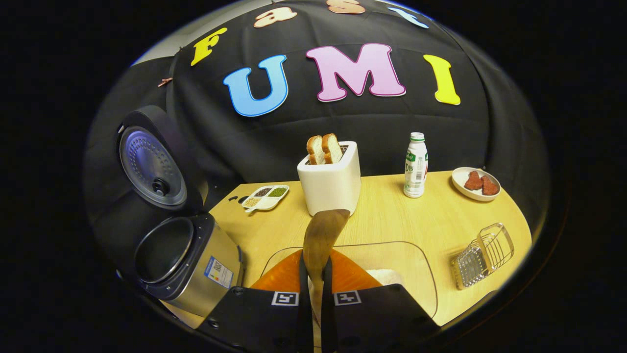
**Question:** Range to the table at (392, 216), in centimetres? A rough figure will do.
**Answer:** 37 centimetres

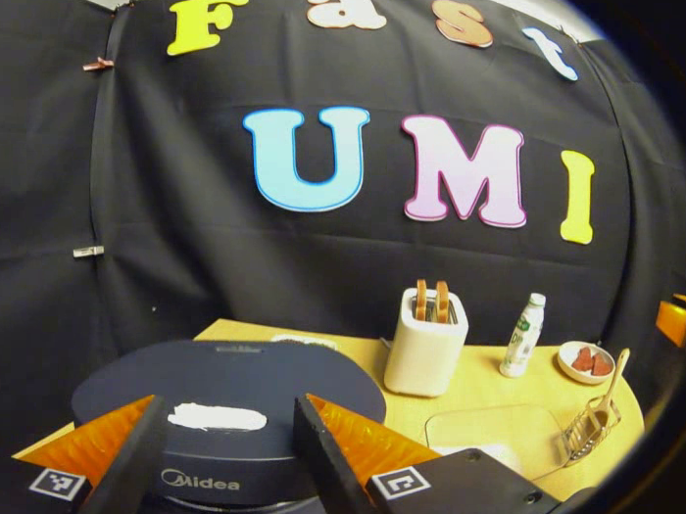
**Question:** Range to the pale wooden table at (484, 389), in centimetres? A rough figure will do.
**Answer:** 56 centimetres

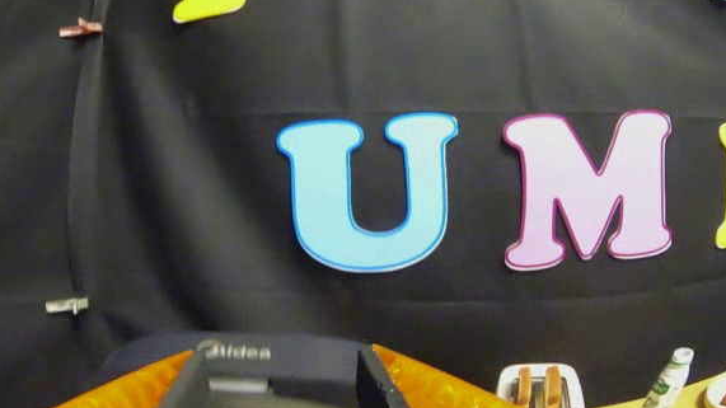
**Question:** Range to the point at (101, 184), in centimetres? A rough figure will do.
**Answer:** 79 centimetres

